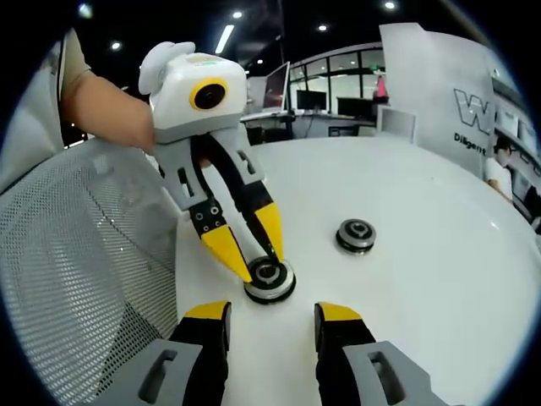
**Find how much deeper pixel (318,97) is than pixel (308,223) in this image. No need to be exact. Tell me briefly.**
Roughly 1.94 m farther from the camera.

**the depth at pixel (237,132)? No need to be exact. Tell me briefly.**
Roughly 0.15 m from the viewpoint.

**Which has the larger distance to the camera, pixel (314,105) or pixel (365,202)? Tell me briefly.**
Pixel (314,105).

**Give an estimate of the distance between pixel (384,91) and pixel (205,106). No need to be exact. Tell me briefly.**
The distance is about 2.54 m.

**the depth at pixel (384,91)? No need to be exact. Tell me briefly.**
The depth is 1.54 m.

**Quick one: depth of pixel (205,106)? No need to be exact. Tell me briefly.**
Its depth is about 0.10 m.

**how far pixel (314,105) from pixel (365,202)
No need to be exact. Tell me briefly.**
My estimate is 2.55 m.

